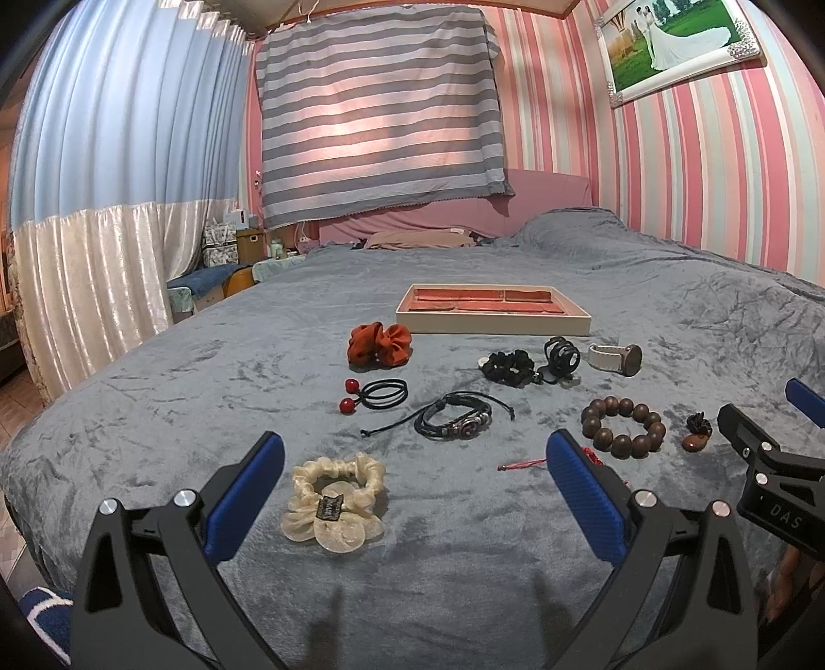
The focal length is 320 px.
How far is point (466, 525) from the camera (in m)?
0.172
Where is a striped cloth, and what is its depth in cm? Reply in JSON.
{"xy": [379, 103], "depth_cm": 173.8}
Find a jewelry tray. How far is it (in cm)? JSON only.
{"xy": [534, 303], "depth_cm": 67.2}
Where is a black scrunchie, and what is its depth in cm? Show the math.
Location: (502, 373)
Opposite edges: (482, 372), (534, 366)
Span in the image = √((534 − 482)² + (372 − 366)²) = 52 px
True span ≈ 6.1 cm
Distance from the camera = focal length × true span ÷ span in the image = 320 × 6.1 ÷ 52 = 37.5 cm
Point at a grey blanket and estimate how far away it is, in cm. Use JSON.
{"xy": [482, 571], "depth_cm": 13.9}
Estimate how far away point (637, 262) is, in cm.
78.3
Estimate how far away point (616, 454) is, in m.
0.222
